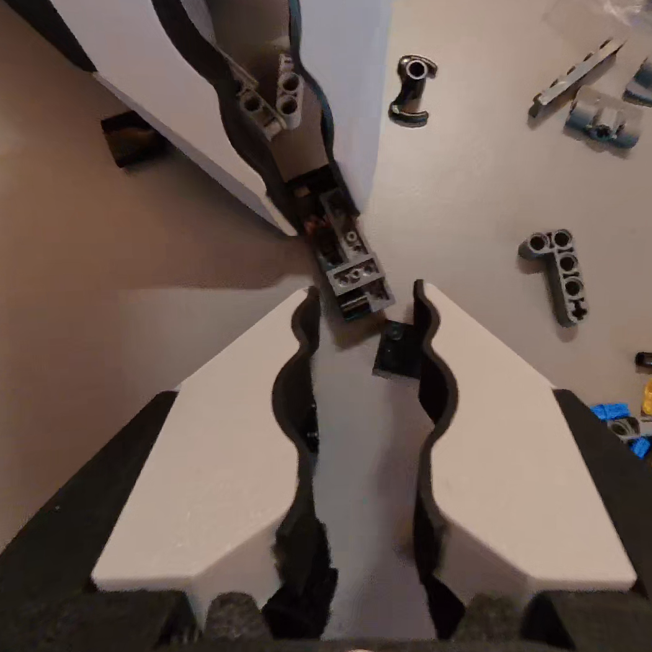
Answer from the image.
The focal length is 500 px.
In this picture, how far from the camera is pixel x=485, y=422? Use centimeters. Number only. 8.4
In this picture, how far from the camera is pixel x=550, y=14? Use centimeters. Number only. 17.5
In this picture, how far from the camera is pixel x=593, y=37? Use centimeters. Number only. 17.3
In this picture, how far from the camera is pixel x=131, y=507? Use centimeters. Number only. 7.3
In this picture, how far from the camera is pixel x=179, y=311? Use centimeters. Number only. 16.2
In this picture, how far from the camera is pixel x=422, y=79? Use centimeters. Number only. 16.1
